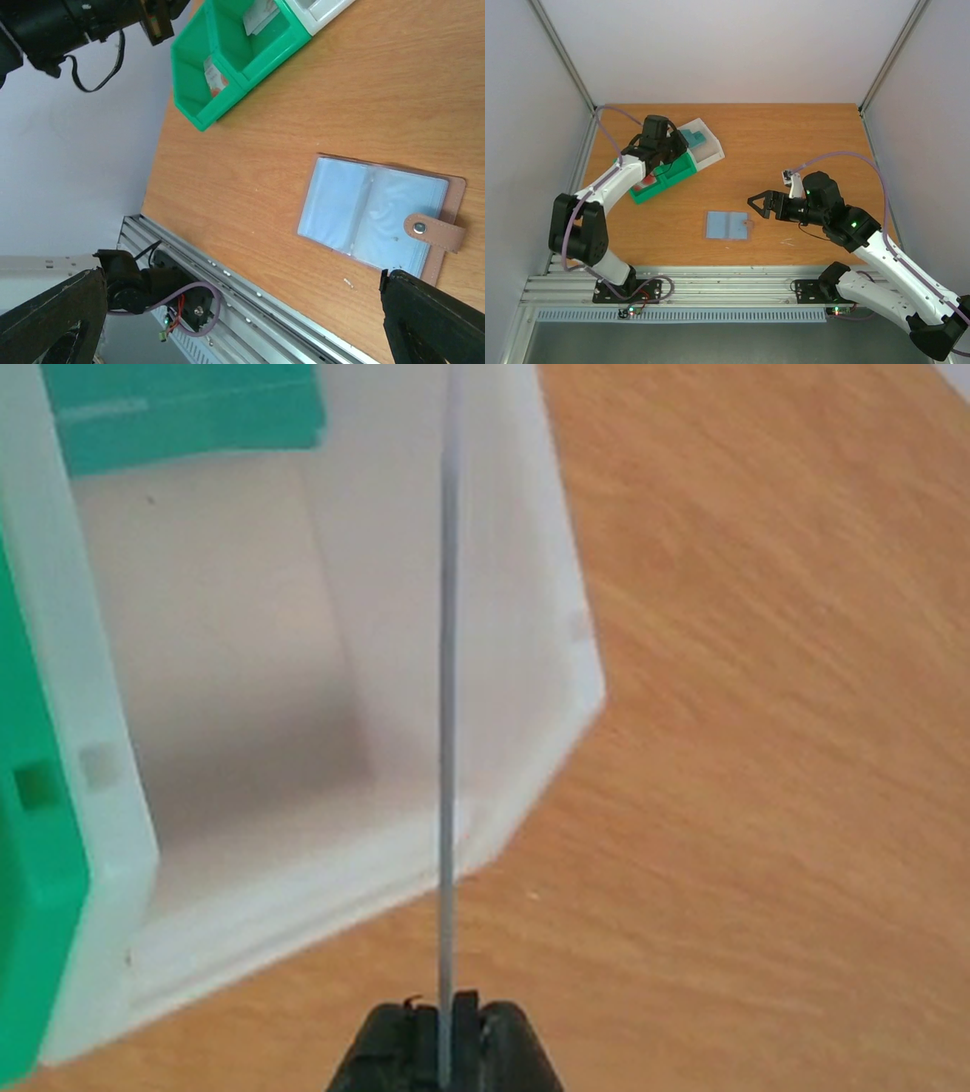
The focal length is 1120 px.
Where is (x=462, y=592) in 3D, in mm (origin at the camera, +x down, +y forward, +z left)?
(-31, 256, 5)

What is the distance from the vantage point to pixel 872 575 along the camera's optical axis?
0.484m

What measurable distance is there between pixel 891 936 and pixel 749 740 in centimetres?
12.6

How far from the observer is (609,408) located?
14.68 inches

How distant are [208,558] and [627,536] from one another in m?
0.160

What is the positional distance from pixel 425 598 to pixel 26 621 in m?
0.120

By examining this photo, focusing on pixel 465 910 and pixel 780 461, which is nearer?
pixel 465 910

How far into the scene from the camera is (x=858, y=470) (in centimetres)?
48.1

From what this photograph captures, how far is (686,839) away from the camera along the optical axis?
389 millimetres

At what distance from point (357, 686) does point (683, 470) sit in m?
0.171

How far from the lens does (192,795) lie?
0.261 metres

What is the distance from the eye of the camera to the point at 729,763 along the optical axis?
0.409 meters

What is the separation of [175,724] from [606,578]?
0.164 m

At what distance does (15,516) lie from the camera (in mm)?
159

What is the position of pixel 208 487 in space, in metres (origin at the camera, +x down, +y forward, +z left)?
(-0.059, 0.266, 0.067)

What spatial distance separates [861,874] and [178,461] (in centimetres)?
33.0

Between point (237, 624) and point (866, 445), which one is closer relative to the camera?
point (237, 624)

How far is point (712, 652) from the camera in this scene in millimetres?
405

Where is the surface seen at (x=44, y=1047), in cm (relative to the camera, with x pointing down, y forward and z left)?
(5.8, 19.9, 7.9)

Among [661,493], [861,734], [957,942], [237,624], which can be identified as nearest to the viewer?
[237,624]

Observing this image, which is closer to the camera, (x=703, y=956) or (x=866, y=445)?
(x=703, y=956)

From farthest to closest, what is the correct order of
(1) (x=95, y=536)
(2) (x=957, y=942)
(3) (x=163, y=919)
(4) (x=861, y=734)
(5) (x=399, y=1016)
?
(2) (x=957, y=942)
(4) (x=861, y=734)
(1) (x=95, y=536)
(3) (x=163, y=919)
(5) (x=399, y=1016)

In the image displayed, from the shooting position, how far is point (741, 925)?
408 mm
